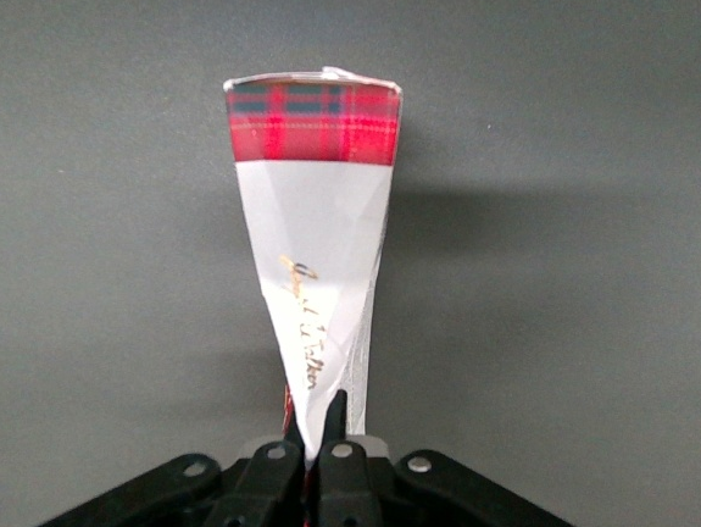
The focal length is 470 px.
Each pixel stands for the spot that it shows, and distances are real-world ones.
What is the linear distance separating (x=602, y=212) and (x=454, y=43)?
0.330 feet

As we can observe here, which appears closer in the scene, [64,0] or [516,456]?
[64,0]

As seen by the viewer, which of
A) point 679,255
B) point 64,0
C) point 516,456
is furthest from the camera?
point 516,456

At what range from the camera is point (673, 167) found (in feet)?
0.684

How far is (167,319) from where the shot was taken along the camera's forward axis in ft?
0.739

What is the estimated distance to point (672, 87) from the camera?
0.201 metres

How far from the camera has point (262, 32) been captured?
19.8 centimetres

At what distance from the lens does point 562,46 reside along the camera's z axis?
0.198 meters

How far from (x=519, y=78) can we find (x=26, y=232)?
0.760 ft

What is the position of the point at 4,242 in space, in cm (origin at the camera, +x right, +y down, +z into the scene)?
(-16.0, -1.0, 21.8)

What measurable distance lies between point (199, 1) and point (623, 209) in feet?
0.675

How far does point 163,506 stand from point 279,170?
3.27 inches

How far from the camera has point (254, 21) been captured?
0.646 ft

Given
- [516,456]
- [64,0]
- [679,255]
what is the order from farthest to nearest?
[516,456] → [679,255] → [64,0]

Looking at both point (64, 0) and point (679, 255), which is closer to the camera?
point (64, 0)

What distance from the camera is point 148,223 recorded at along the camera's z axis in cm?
21.6

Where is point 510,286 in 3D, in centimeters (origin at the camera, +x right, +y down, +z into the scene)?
(7.5, 1.1, 22.1)

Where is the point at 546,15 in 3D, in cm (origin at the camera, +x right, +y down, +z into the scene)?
(8.2, -10.4, 19.5)

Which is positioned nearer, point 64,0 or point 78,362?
point 64,0

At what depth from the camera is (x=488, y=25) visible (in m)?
0.196

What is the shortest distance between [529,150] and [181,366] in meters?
0.191

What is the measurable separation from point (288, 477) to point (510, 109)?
172 mm

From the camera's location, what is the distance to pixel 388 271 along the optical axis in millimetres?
219
